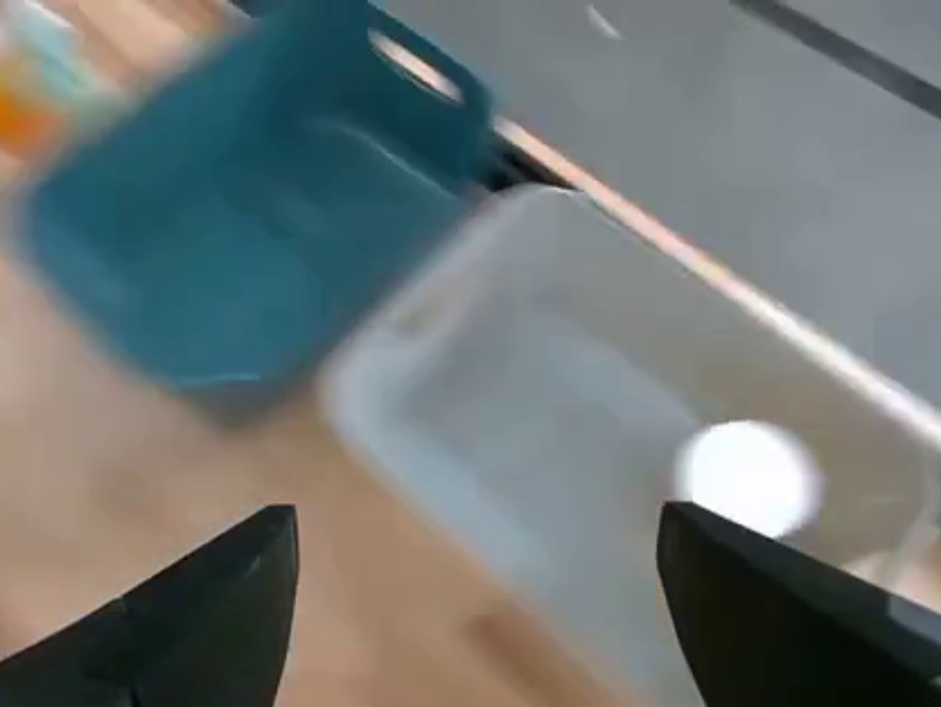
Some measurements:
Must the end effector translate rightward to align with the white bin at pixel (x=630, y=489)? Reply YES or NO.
YES
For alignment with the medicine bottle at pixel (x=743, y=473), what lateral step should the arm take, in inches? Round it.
right by 4 in
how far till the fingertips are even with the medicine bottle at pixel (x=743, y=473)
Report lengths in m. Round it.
0.15 m
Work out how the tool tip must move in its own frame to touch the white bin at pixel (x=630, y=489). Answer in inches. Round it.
right by 3 in, then down by 4 in, then forward by 8 in
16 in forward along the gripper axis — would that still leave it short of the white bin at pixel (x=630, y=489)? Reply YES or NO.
NO
